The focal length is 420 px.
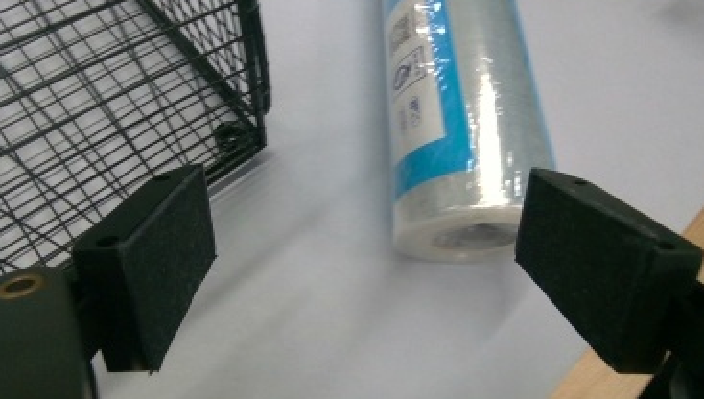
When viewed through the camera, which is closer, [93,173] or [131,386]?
[131,386]

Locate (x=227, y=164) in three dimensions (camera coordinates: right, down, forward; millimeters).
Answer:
(-54, -15, 180)

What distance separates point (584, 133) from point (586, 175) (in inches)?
0.96

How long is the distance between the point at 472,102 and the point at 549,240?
0.217 feet

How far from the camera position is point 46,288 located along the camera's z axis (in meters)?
0.065

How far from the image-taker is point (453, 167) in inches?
5.39

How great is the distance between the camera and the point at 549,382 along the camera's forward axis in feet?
0.533

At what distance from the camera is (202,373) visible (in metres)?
0.151

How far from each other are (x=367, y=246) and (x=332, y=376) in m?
0.054

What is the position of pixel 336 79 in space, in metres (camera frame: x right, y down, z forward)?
(-0.008, -0.061, 0.212)

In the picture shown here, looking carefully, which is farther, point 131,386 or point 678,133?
point 678,133

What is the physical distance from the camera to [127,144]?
0.594 ft

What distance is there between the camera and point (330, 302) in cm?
16.7

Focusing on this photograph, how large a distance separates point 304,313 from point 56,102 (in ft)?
0.488

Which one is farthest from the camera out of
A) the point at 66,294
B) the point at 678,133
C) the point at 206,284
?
the point at 678,133

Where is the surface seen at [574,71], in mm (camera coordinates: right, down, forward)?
(121, -69, 229)

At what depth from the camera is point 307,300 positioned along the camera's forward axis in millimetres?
166

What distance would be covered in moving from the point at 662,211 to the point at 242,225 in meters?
0.195

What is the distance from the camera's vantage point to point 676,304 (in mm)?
70

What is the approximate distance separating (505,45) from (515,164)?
53mm

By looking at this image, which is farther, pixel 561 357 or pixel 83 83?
pixel 83 83

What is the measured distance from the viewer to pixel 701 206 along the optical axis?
204 mm

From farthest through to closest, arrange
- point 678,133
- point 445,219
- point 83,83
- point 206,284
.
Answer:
point 678,133, point 83,83, point 206,284, point 445,219
